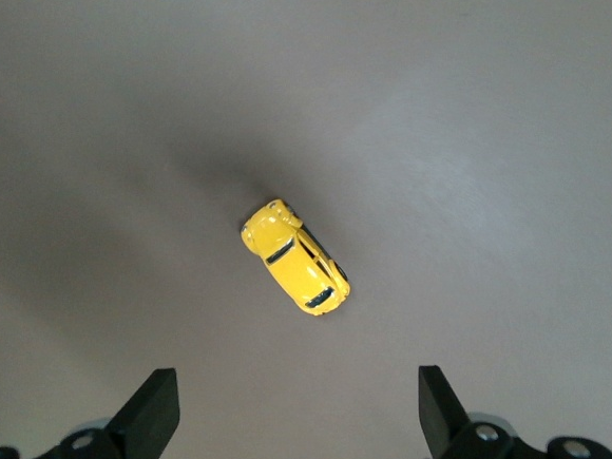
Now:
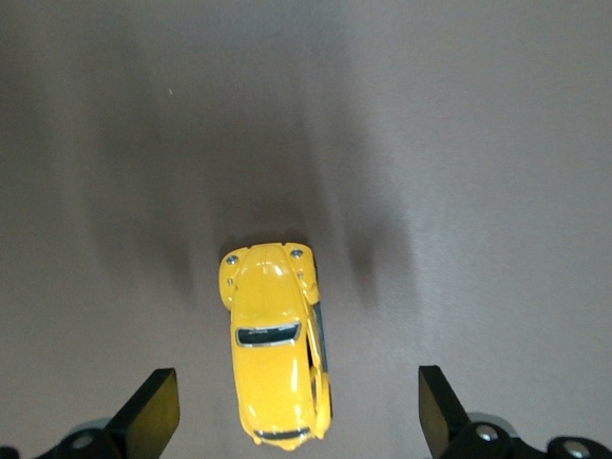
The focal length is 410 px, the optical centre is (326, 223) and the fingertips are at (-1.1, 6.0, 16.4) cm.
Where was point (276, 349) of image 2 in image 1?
[287, 255]
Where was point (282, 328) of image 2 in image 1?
[285, 245]
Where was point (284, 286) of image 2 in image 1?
[276, 225]
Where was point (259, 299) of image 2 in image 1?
[267, 238]
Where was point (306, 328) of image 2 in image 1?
[298, 238]
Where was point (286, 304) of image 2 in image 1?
[281, 233]
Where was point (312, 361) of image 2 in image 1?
[313, 254]
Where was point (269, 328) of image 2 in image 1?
[280, 249]
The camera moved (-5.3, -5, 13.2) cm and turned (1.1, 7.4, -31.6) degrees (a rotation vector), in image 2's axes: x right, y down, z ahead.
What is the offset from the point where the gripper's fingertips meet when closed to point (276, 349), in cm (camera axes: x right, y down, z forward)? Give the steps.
Same point in image 1: (287, 255)
Lens distortion: small
Corrected for the turn = (287, 255) rotated by (-1.1, -7.4, 31.6) degrees = (222, 223)
Parallax in y = 223 - 349 = -126 px
Pixels from centre = 223 - 223 = 0 px
Depth = (focal length * move down - pixels from centre * move ahead) / parallax = (410 * (-5) - 0 * 13.2) / (-126) = (-2050 - 0) / (-126) = -2050 / (-126) = 16.3 cm
Right of the camera = (x - centre x) * depth / focal length = (276 - 326) * 16.3 / 410 = -2.0 cm
Down from the camera = (y - centre y) * depth / focal length = (349 - 223) * 16.3 / 410 = 5.0 cm
Offset = (right, down, depth) - fingertips = (-2.0, 5.0, 16.3) - (-1.1, 6.0, 16.4) = (-0.9, -1.0, -0.1) cm
Between the fingers? yes
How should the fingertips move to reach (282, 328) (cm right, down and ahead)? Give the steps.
Same point in image 1: (285, 245)
Lens distortion: small
Corrected for the turn = (285, 245) rotated by (-1.1, -7.4, 31.6) degrees = (225, 213)
Parallax in y = 213 - 328 = -115 px
Pixels from centre = 213 - 223 = -10 px
Depth = (focal length * move down - pixels from centre * move ahead) / parallax = (410 * (-5) - (-10) * 13.2) / (-115) = (-2050 - (-132)) / (-115) = -1918 / (-115) = 16.7 cm
Right of the camera = (x - centre x) * depth / focal length = (282 - 326) * 16.7 / 410 = -1.8 cm
Down from the camera = (y - centre y) * depth / focal length = (328 - 223) * 16.7 / 410 = 4.3 cm
Offset = (right, down, depth) - fingertips = (-1.8, 4.3, 16.7) - (-1.1, 6.0, 16.4) = (-0.7, -1.7, 0.3) cm
Between the fingers? maybe
